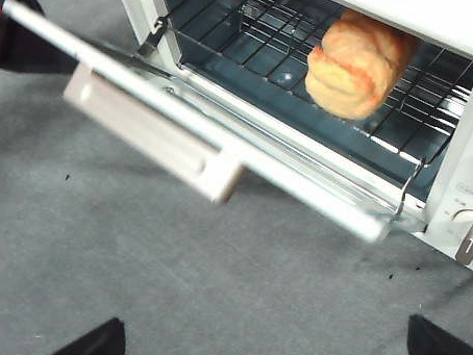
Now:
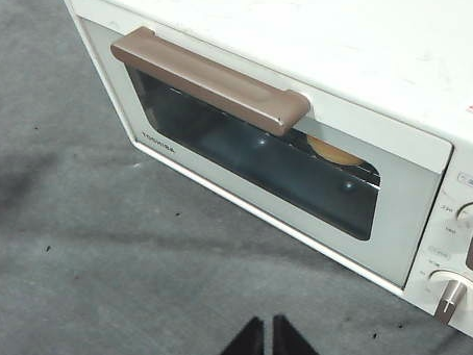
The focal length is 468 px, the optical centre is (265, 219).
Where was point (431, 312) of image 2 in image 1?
[452, 254]
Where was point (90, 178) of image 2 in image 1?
hidden
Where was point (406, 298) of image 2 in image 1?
[427, 240]
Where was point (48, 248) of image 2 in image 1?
[67, 177]
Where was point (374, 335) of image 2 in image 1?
[390, 276]
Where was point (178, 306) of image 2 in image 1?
[195, 239]
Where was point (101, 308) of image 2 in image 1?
[119, 238]
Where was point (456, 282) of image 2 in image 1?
out of view
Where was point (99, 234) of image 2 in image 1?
[118, 166]
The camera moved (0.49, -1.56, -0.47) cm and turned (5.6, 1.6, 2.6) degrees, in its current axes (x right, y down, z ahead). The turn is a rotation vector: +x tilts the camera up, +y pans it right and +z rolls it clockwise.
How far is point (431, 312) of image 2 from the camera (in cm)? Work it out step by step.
In image 1: (452, 254)
Lens distortion: small
Corrected for the turn = (452, 254) rotated by (-5.6, -1.6, -2.6) degrees = (441, 292)
Parallax in y = 292 - 312 = -20 px
Pixels from centre = 292 - 219 = 73 px
Depth = (focal length * move down - pixels from centre * move ahead) / parallax = (468 * (-1.56) - 73 * (-0.47)) / (-20) = (-730.08 - (-34.31)) / (-20) = -695.77 / (-20) = 34.8 cm
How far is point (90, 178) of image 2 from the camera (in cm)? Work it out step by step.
In image 1: hidden, so can't triangulate
Depth by eye: about 49.7 cm
